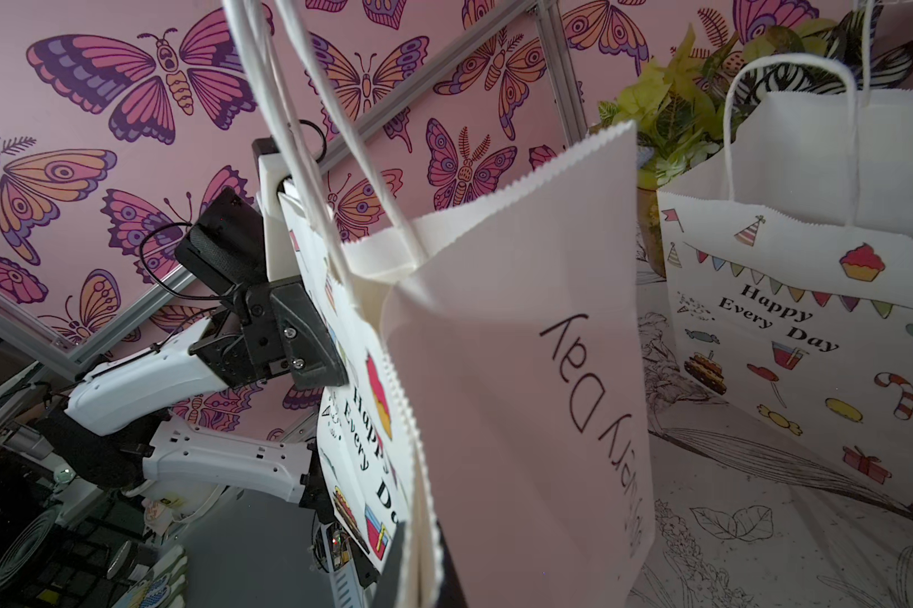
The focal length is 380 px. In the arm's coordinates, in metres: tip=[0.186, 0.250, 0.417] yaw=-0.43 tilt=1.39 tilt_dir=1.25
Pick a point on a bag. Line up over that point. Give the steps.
Bag: at (818, 315)
Going straight down, the gripper lands: below the image
Gap right in the image: about 0.224 m
Gap up in the image: about 0.185 m
Image right, in the arm's axes = (cos(yaw), sin(yaw)) = (cos(-0.43), sin(-0.43)) = (0.909, -0.417)
Image up, in the arm's axes = (-sin(yaw), cos(yaw)) = (0.417, 0.909)
Move = gap right * image right + gap up * image up = 0.224 * (0.909, -0.417) + 0.185 * (0.417, 0.909) = (0.281, 0.075) m
Goal = tip + move = (0.186, 0.250) + (0.281, 0.075) = (0.467, 0.325) m
Distance to move = sqrt(0.281^2 + 0.075^2) = 0.291 m
Lined up already (within 0.02 m)? 0.291 >= 0.02, so no
